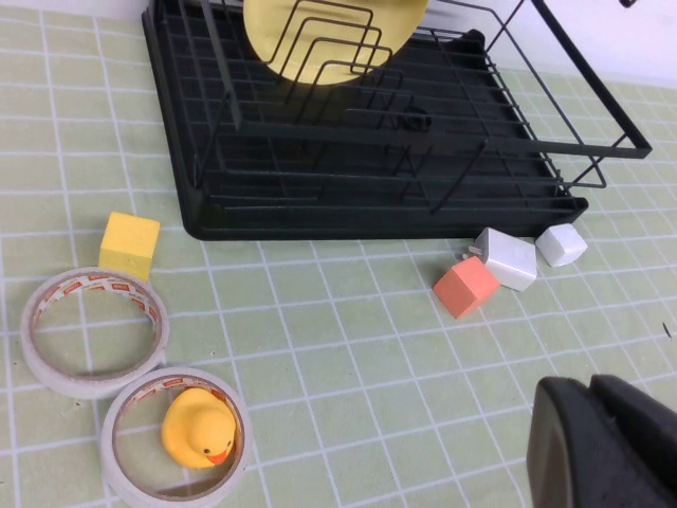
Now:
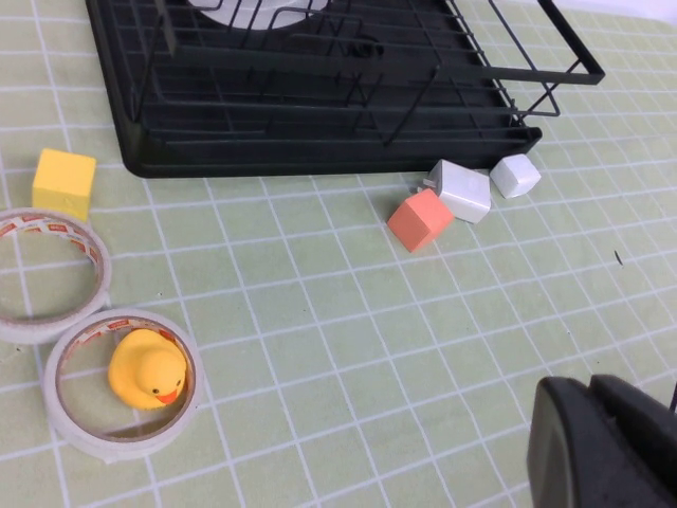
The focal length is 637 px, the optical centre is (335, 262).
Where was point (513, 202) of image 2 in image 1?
[559, 271]
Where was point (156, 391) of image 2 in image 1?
[207, 450]
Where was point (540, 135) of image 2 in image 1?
[586, 206]
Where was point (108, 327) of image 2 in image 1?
[163, 385]
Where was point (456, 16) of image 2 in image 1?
[502, 89]
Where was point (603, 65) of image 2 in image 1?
[649, 137]
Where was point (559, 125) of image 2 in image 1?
[605, 195]
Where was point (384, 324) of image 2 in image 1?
[429, 391]
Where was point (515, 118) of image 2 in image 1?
[561, 188]
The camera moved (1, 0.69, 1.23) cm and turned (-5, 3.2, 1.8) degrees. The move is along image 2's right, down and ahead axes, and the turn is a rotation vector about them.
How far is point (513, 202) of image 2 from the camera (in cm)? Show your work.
Same point in image 1: (559, 271)
Lens distortion: small
With the camera's turn undone = (559, 271) rotated by (5, -3.2, -1.8) degrees = (520, 209)
Parallax in x = 520 - 513 = 7 px, too small to triangulate
Depth ~ 66.8 cm
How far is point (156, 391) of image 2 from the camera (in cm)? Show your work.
Same point in image 1: (207, 450)
Lens distortion: small
With the camera's turn undone = (207, 450) rotated by (5, -3.2, -1.8) degrees = (178, 397)
Parallax in x = 178 - 156 = 22 px
Pixels from centre = 178 - 335 = -157 px
Depth = (focal length * move right - pixels from centre * move ahead) / parallax = (637 * 1 - (-157) * 1.23) / 22 = (637 - (-193.11)) / 22 = 830.11 / 22 = 37.7 cm
